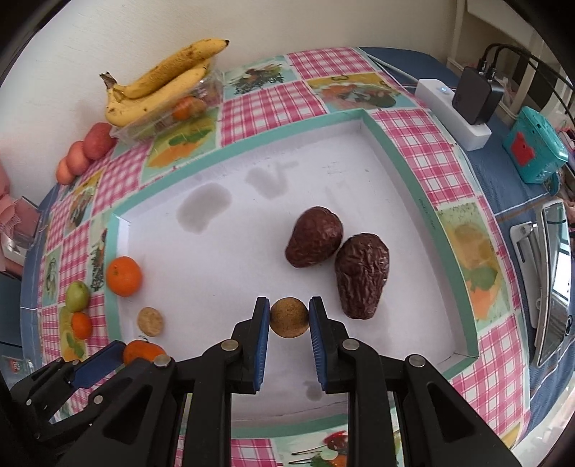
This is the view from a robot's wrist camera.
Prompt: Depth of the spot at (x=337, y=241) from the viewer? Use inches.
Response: Around 5.6 in.

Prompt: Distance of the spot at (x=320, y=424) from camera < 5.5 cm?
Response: No.

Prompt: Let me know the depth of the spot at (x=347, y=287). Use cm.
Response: Around 13.4 cm.

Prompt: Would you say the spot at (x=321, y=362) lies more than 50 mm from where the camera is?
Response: Yes.

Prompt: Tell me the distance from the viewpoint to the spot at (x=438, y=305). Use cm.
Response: Around 13.6 cm.

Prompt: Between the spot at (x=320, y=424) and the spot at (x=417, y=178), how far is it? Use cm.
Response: Around 18.5 cm.

